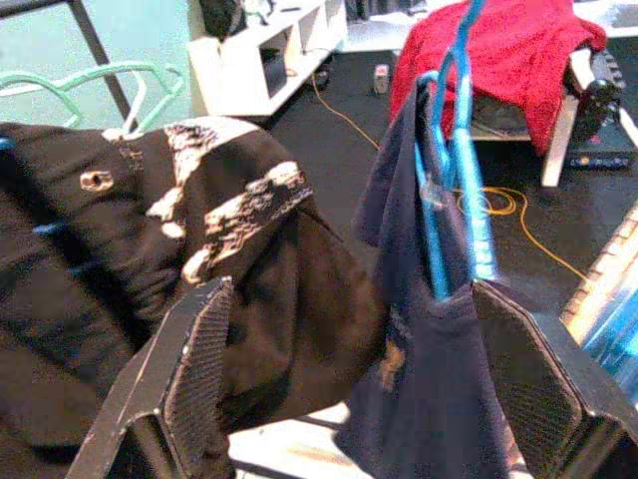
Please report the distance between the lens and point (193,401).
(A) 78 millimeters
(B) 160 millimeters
A
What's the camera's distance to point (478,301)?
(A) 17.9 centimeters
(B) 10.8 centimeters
B
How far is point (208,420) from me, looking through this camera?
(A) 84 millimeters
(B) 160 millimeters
A
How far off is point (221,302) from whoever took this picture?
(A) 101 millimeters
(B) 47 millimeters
A
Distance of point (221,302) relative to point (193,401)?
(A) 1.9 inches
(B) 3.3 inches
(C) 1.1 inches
C
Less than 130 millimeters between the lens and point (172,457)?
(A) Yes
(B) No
A
